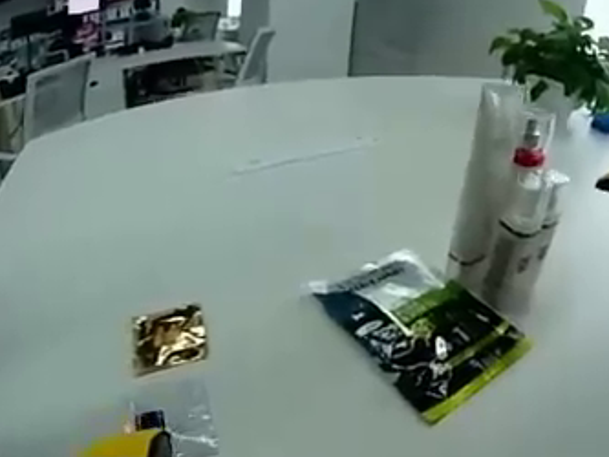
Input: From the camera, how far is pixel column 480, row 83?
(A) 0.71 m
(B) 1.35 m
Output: B
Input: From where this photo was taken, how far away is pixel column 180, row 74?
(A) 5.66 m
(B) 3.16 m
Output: B
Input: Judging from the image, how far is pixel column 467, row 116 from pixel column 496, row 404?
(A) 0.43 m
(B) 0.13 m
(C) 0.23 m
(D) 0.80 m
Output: D
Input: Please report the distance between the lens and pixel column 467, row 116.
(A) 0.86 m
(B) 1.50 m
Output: A
